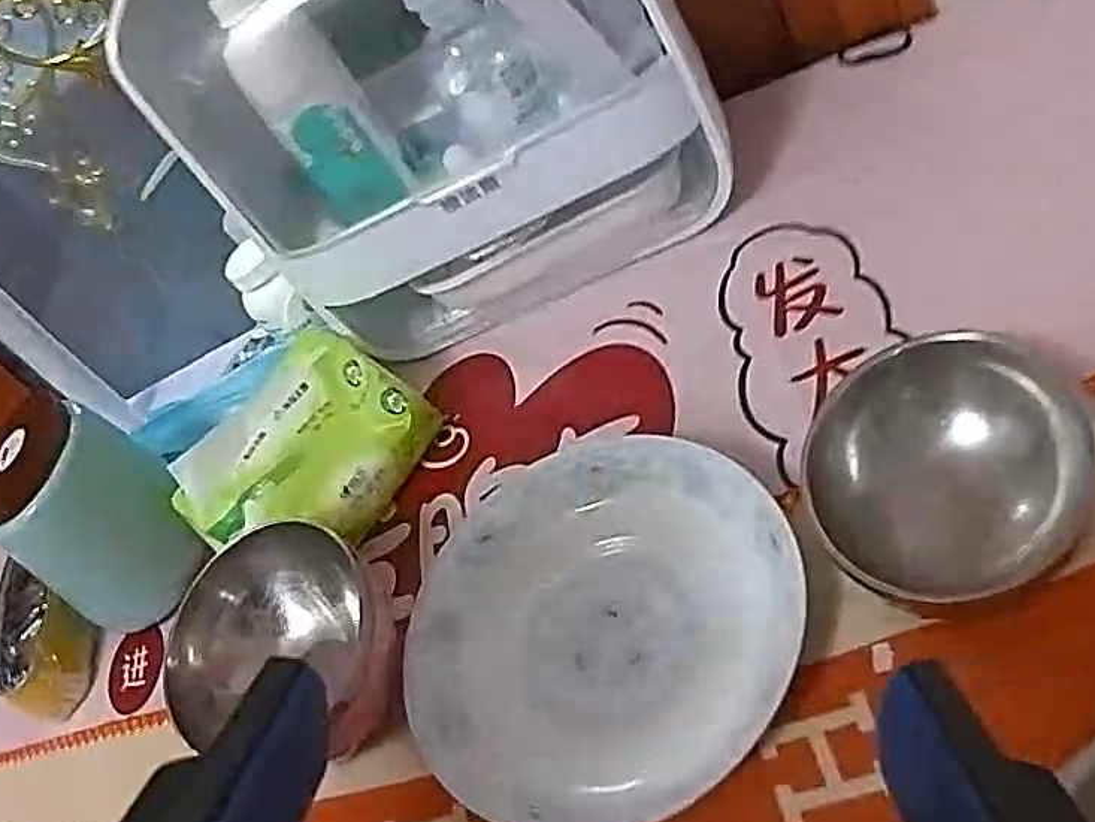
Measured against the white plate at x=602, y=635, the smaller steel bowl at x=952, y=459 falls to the right in the image.
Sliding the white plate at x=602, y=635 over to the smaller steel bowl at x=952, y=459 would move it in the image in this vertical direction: up.
